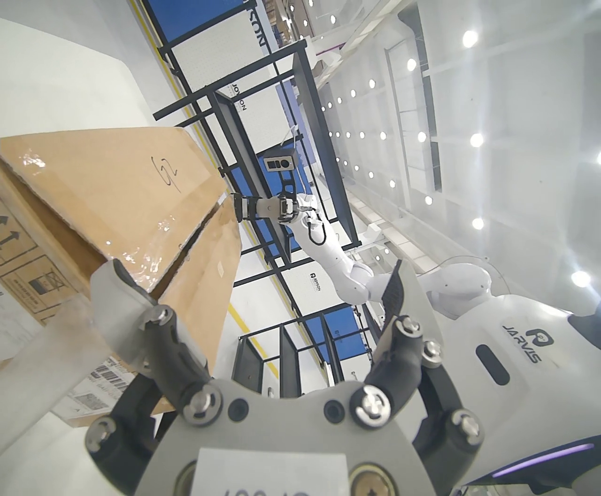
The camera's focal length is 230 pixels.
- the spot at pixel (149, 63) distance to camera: 200.9 cm.
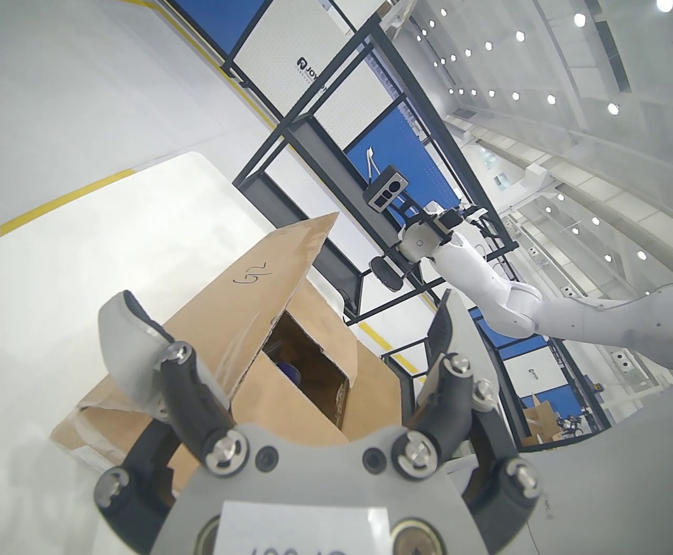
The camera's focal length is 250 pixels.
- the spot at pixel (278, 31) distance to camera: 215.6 cm.
